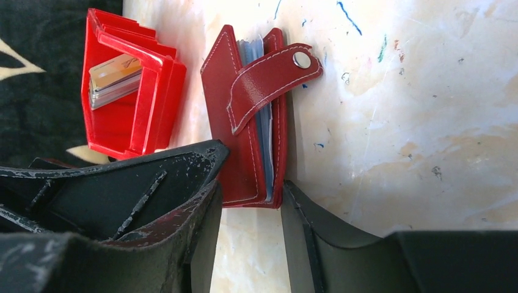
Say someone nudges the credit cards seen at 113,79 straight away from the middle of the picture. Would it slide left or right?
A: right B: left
B
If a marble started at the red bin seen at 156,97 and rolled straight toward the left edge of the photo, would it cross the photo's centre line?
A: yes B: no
B
